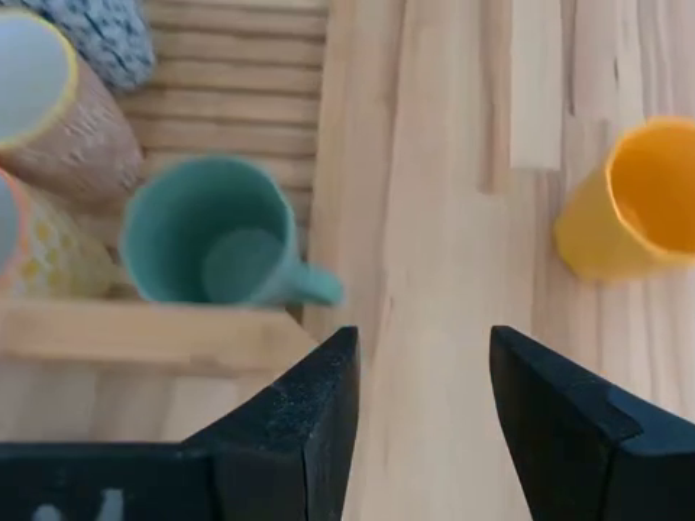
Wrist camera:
Is the green mug at pixel (207, 243) sitting left or right of the yellow-rimmed mug at pixel (660, 212) in the photo?
Answer:
left
Is rightward gripper motion going to take it toward the handle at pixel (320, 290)?
Answer:
nope
